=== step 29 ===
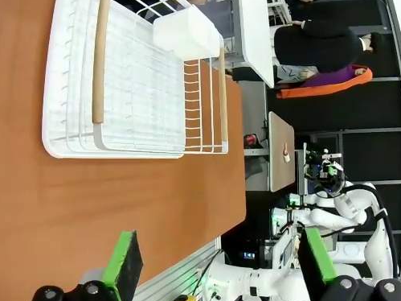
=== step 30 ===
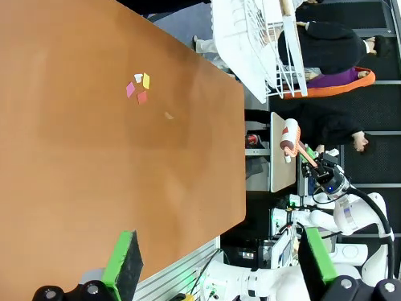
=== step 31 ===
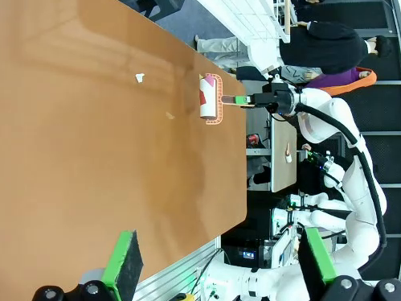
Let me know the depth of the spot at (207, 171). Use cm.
88.2 centimetres
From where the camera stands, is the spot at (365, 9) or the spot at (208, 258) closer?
the spot at (208, 258)
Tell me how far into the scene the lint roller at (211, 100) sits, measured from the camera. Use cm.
73.2 centimetres
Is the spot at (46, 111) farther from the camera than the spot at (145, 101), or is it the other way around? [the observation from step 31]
the spot at (145, 101)
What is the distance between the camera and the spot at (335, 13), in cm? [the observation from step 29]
340.4 centimetres
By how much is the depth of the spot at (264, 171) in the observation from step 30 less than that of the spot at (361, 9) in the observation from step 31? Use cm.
78.3 centimetres
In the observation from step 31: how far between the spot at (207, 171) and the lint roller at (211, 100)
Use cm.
24.2 centimetres
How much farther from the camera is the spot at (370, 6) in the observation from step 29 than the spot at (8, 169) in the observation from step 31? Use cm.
286.0 centimetres
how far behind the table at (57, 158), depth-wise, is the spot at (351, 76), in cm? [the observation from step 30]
218.6 centimetres
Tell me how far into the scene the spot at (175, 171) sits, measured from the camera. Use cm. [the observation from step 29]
72.0 centimetres
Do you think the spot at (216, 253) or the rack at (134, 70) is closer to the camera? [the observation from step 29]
the rack at (134, 70)
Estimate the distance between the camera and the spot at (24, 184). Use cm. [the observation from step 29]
34.9 centimetres
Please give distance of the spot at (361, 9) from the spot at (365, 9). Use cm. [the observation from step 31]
7.1 centimetres
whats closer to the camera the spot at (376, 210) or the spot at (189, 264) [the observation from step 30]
the spot at (376, 210)
